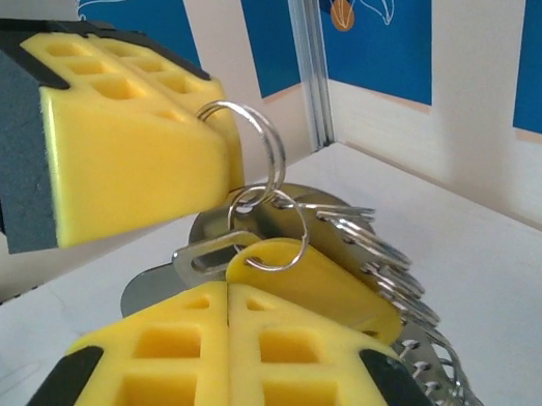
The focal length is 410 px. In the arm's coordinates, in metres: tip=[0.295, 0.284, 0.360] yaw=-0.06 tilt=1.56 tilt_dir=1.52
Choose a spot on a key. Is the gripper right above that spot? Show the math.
Key: at (331, 297)
Going straight down, the gripper lands at: (230, 302)
Gap right in the picture ~ 0.023 m
Gap up in the picture ~ 0.003 m
Picture right, in the arm's axes = (cos(yaw), sin(yaw)) = (cos(-0.06), sin(-0.06)) = (0.998, -0.060)
Picture up, in the arm's axes = (-sin(yaw), cos(yaw)) = (0.060, 0.998)
Move = gap right * picture right + gap up * picture up = 0.023 * (0.998, -0.060) + 0.003 * (0.060, 0.998) = (0.023, 0.002) m
Goal = tip + move = (0.295, 0.284) + (0.023, 0.002) = (0.318, 0.286) m
Distance to move = sqrt(0.023**2 + 0.002**2) = 0.023 m
Lined up (within 0.02 m)? 0.023 >= 0.02, so no
